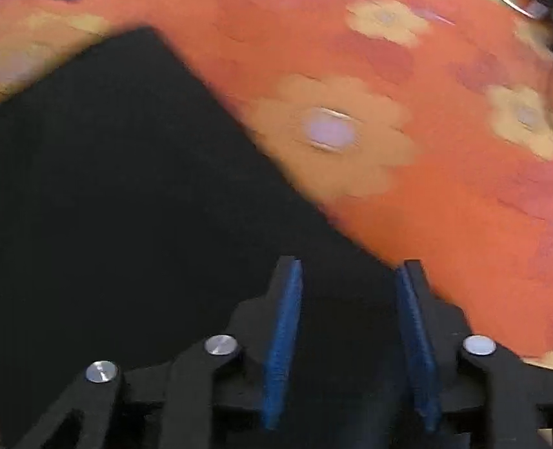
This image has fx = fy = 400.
Compute the depth of point 303,37 in camera coordinates.

28.2 centimetres

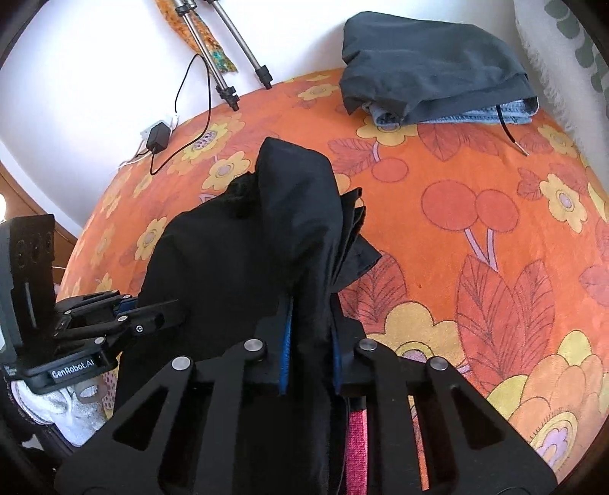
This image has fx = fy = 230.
Compute the depth of point 140,128 in camera coordinates.

48.2 centimetres

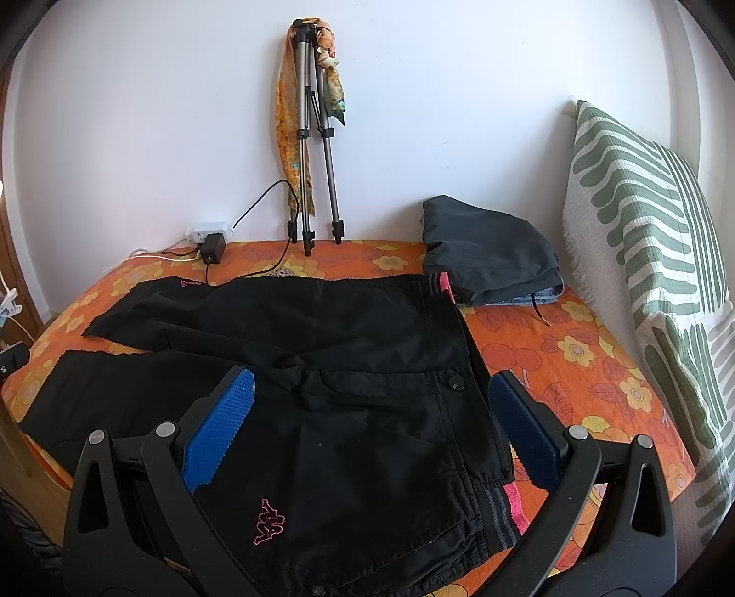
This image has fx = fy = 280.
Compute the depth of point 496,121 in camera coordinates.

47.6 centimetres

